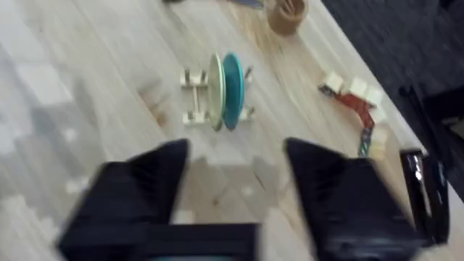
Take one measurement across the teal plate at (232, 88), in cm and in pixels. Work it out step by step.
Physical span ~ 11.3 cm
Edges: (232, 129), (233, 54)
Span in the image = sqrt((233 - 232)**2 + (129 - 54)**2) = 75 px
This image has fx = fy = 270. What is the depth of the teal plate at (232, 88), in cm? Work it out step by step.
Distance = focal length * physical span / span in the image = 270 * 11.3 / 75 = 40.7 cm
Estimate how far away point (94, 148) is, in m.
0.433
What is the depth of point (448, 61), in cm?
163.0
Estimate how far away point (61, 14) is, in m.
0.457
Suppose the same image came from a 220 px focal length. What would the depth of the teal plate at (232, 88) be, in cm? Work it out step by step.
Distance = focal length * physical span / span in the image = 220 * 11.3 / 75 = 33.1 cm
